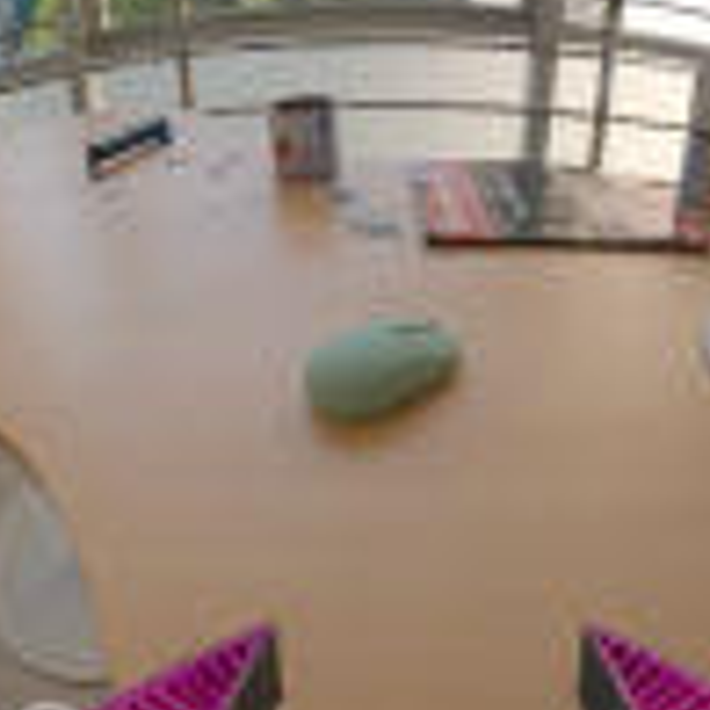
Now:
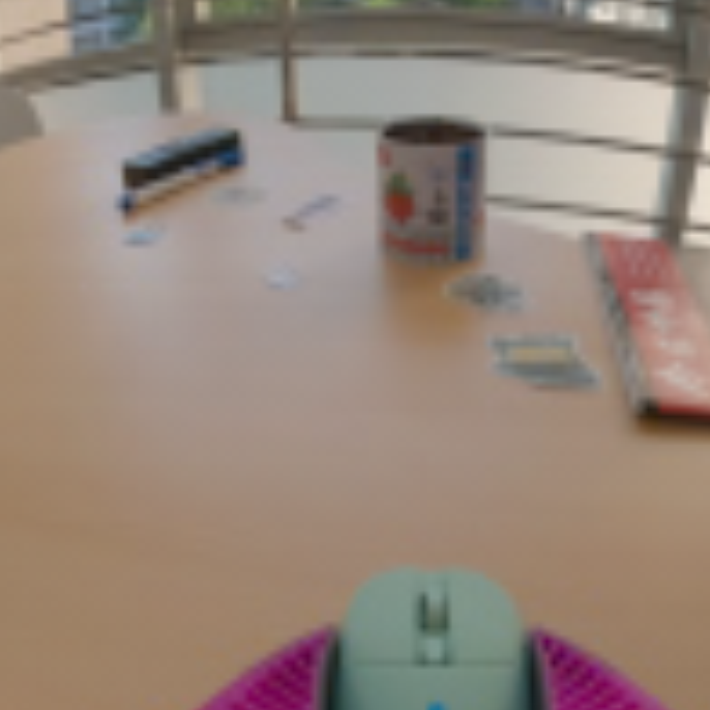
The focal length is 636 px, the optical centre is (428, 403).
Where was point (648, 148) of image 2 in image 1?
[506, 108]
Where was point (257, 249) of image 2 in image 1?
[194, 189]
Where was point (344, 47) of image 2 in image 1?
[233, 43]
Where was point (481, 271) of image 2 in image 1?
[338, 185]
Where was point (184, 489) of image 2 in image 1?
[175, 295]
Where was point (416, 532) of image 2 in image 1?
[300, 295]
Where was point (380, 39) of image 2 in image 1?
[265, 34]
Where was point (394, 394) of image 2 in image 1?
[286, 246]
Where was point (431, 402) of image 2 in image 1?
[307, 247]
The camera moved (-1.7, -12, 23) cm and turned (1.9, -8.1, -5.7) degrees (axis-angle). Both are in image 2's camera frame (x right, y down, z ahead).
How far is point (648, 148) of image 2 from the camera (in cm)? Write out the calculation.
Match in image 1: (506, 108)
Lens distortion: too large to triangulate
Depth ≈ 159.3 cm
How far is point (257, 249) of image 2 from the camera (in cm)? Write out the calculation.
Match in image 1: (194, 189)
Lens distortion: too large to triangulate
Depth ≈ 43.3 cm
